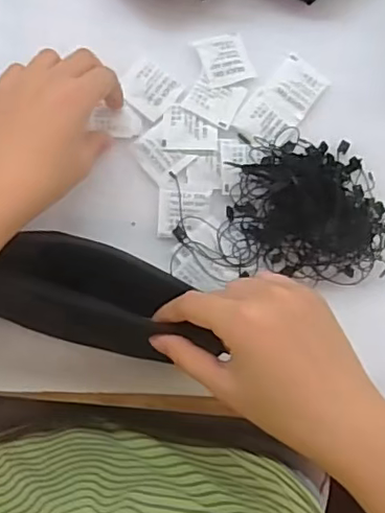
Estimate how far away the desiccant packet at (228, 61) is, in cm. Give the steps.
Edge pixels: (217, 35), (234, 85)
Actual span ~ 4.0 cm
Apparent span = sqrt((234 - 217)**2 + (85 - 35)**2) = 53 px
Focal length ~ 590 px
Distance from the camera = focal length * actual span / apparent span = 590 * 4.0 / 53 = 44.5 cm
